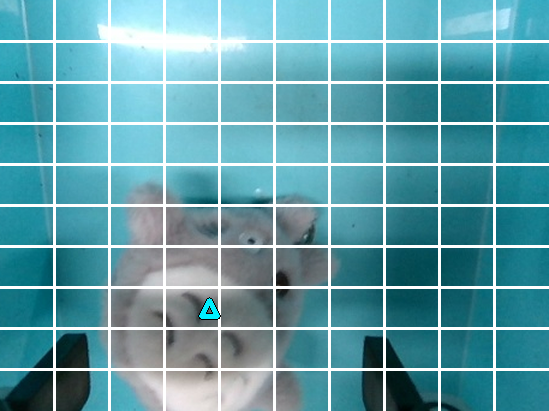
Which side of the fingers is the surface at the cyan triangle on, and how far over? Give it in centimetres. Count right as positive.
-0.6

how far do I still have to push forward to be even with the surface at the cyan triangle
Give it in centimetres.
0.5

